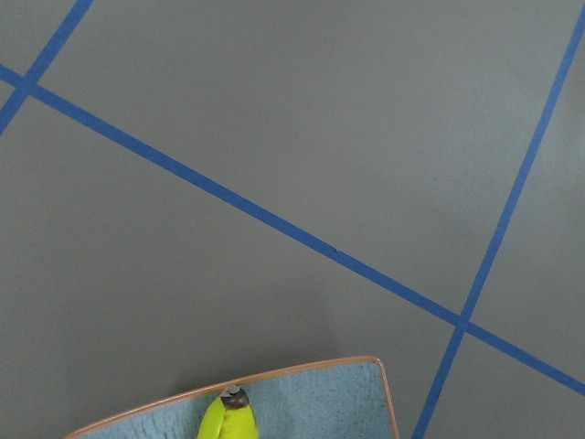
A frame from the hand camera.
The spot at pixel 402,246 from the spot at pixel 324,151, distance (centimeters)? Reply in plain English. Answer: Measured point to point, the spot at pixel 402,246 and the spot at pixel 324,151 are 11 centimeters apart.
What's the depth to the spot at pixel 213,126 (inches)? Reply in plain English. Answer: The distance from the camera to the spot at pixel 213,126 is 13 inches.
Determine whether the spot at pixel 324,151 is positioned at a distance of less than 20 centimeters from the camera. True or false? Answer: False
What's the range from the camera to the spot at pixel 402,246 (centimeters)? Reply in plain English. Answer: The spot at pixel 402,246 appears at a camera distance of 37 centimeters.
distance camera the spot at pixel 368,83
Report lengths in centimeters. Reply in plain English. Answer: Looking through the camera, the spot at pixel 368,83 is about 38 centimeters away.
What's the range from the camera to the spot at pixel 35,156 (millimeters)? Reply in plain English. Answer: From the viewpoint of this photo, the spot at pixel 35,156 is 310 millimeters away.
